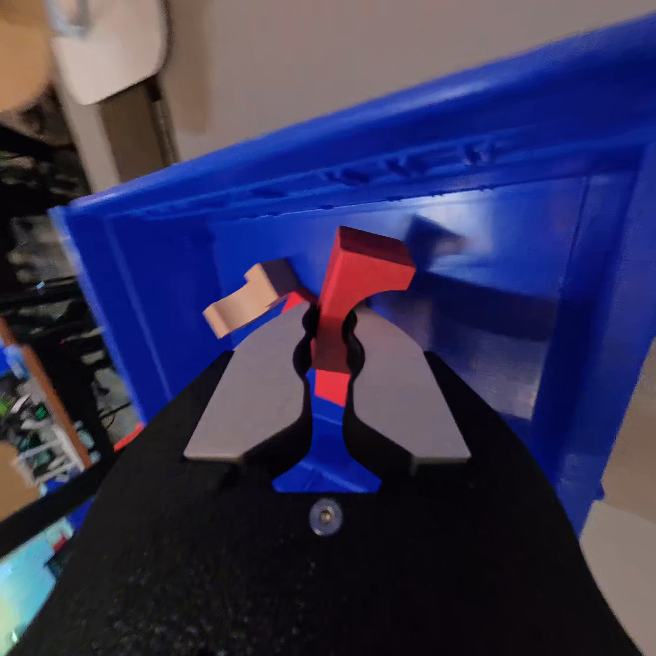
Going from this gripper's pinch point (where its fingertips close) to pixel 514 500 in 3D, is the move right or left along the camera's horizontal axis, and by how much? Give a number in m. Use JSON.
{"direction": "right", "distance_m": 0.038}

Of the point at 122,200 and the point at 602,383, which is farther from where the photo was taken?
the point at 122,200

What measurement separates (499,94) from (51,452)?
6.374 feet

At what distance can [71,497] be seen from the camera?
43.6 centimetres

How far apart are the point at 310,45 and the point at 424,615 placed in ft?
0.777

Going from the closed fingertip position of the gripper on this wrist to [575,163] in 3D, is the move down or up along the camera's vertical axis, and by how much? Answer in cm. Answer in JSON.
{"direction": "up", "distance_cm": 5.0}

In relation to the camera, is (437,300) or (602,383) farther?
(437,300)

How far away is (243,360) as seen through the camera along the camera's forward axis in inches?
3.54

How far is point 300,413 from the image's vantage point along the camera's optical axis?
7.2 centimetres

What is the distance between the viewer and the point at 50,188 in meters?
1.494

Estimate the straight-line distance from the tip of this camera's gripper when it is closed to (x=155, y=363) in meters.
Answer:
0.179

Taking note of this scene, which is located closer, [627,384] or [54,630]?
[54,630]

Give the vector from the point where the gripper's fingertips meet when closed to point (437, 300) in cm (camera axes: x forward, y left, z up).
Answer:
(2.8, -6.8, 0.6)

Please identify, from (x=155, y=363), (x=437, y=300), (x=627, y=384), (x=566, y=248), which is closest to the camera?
(x=627, y=384)

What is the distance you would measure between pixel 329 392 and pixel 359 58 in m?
0.213

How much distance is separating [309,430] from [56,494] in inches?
23.28

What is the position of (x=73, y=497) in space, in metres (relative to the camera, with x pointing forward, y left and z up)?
(0.438, 0.404, -0.270)

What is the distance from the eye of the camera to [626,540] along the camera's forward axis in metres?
0.164

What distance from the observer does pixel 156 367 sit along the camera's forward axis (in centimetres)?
23.8

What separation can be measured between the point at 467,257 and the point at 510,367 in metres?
0.070

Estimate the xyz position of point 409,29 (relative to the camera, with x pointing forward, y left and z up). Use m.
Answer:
(0.133, -0.039, 0.145)

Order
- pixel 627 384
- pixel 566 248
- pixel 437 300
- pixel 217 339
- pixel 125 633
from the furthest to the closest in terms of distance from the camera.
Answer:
pixel 217 339 → pixel 437 300 → pixel 566 248 → pixel 627 384 → pixel 125 633

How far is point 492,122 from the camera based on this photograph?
6.6 centimetres

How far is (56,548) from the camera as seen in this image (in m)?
3.894

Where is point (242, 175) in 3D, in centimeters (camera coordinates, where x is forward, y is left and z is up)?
(10.4, 3.2, 5.7)

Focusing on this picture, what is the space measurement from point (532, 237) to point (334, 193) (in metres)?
0.101

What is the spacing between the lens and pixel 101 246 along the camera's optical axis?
0.636 feet
